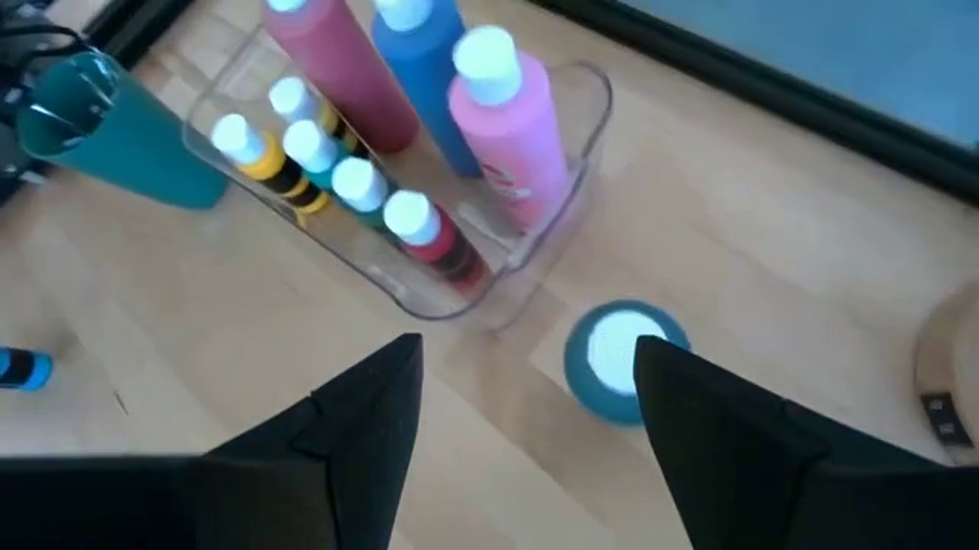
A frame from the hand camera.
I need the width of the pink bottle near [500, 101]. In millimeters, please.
45
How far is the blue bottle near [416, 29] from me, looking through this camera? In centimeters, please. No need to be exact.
26
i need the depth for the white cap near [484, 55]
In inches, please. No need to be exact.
8
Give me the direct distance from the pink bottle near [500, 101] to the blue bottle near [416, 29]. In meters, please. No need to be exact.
0.07
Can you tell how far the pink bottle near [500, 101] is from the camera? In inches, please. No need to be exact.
9
